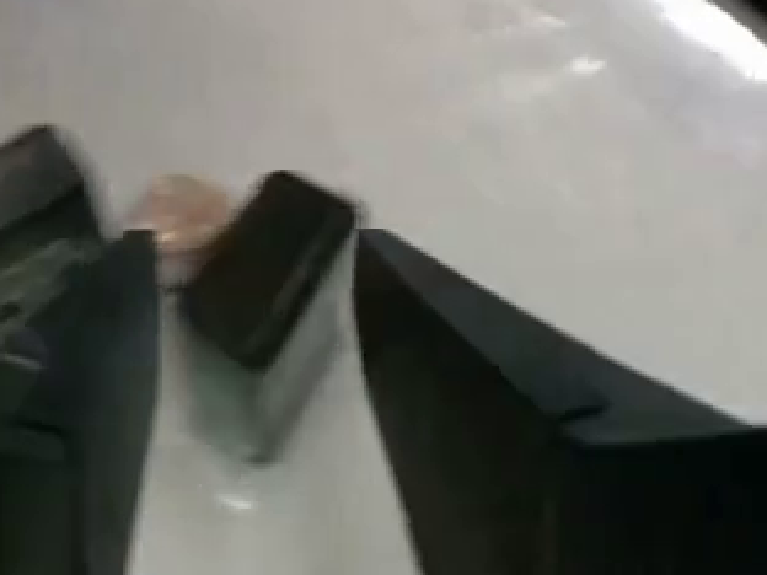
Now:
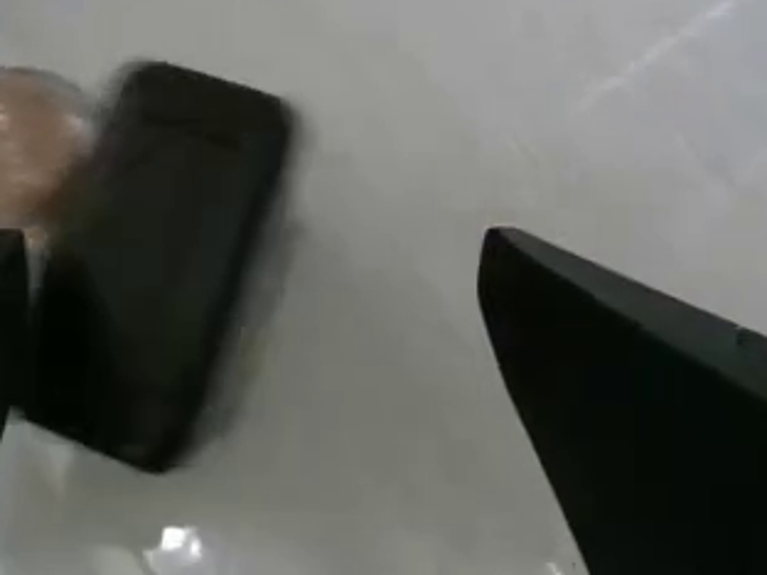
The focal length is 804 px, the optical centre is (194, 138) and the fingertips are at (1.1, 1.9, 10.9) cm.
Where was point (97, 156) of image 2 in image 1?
[233, 225]
